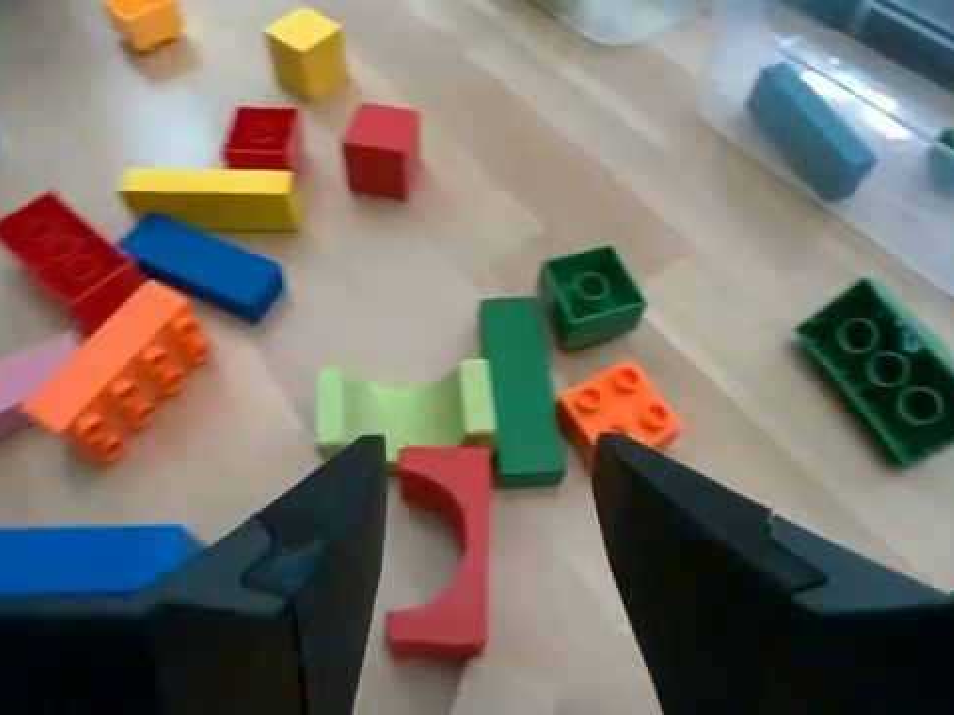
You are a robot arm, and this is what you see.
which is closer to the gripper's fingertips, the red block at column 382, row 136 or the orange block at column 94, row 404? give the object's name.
orange block
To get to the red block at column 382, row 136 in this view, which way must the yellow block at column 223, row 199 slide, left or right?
right
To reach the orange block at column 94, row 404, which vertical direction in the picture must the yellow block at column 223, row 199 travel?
down
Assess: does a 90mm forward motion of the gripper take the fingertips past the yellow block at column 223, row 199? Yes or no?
no
